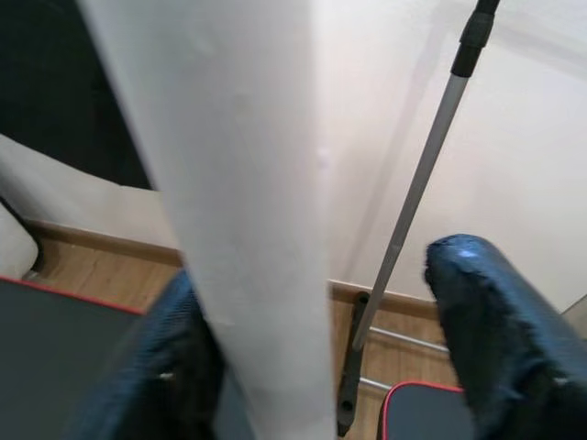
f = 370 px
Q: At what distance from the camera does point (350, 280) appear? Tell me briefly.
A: The camera is separated from point (350, 280) by 905 mm.
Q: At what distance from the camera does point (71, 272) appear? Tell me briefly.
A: The camera is separated from point (71, 272) by 1013 mm.
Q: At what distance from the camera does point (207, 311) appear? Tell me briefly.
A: The camera is separated from point (207, 311) by 65 mm.
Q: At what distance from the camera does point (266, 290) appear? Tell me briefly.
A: The camera is separated from point (266, 290) by 61 mm.
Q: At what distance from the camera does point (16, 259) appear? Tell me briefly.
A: The camera is separated from point (16, 259) by 912 mm.
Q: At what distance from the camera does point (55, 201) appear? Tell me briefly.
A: The camera is separated from point (55, 201) by 908 mm.
